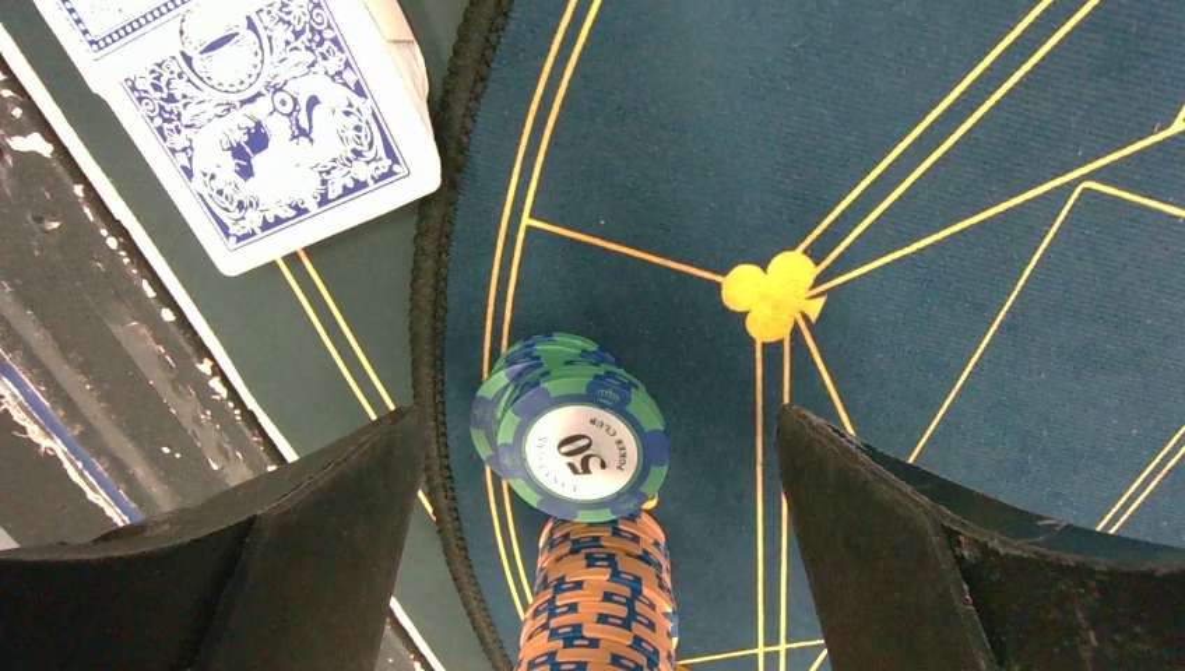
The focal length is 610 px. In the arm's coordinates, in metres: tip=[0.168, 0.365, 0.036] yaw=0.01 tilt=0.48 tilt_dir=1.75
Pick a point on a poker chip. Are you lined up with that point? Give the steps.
Poker chip: at (565, 418)
Where the gripper would land: (596, 451)
Gap right in the image ≈ -0.006 m
Gap up in the image ≈ 0.013 m
Image right, in the arm's axes = (cos(yaw), sin(yaw)) = (cos(0.01), sin(0.01)) = (1.000, 0.010)
Image up, in the arm's axes = (-sin(yaw), cos(yaw)) = (-0.010, 1.000)
Move = gap right · image right + gap up · image up = -0.006 · (1.000, 0.010) + 0.013 · (-0.010, 1.000) = (-0.006, 0.013) m
Goal = tip + move = (0.168, 0.365) + (-0.006, 0.013) = (0.162, 0.378) m
Length of the move = √((-0.006)² + 0.013²) = 0.014 m
Lined up (within 0.02 m)? 0.014 < 0.02, so yes
